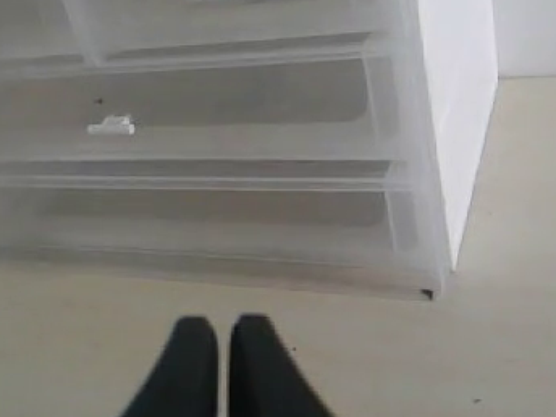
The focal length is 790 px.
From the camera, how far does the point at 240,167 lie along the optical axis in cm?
44.0

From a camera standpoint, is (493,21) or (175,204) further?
(493,21)

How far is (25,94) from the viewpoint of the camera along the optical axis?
0.468m

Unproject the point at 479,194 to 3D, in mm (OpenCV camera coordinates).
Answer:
(122, -9, 496)

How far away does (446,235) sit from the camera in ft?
1.403

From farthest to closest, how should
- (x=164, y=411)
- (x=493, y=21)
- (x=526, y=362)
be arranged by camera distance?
(x=493, y=21)
(x=526, y=362)
(x=164, y=411)

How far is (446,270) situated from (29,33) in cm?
26.4

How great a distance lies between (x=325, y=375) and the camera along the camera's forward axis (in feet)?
1.309

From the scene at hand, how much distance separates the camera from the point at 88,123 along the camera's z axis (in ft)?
1.521

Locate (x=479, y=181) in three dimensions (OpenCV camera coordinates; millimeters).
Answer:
(125, -17, 507)

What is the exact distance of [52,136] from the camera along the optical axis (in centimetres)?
48.0

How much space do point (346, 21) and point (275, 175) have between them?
0.321 feet

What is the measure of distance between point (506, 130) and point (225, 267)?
8.50 inches

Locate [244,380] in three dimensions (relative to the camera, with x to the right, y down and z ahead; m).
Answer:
(-0.004, 0.021, 0.097)

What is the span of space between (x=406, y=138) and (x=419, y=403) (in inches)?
4.94

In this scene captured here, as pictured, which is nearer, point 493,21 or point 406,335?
point 406,335

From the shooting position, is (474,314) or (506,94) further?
(506,94)

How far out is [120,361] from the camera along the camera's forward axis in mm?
440

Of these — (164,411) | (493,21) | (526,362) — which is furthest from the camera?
(493,21)

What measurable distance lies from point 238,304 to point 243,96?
0.121m

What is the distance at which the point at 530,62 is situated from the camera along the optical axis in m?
0.593

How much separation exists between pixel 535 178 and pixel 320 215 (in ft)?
0.470

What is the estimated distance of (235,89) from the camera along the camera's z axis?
1.366ft
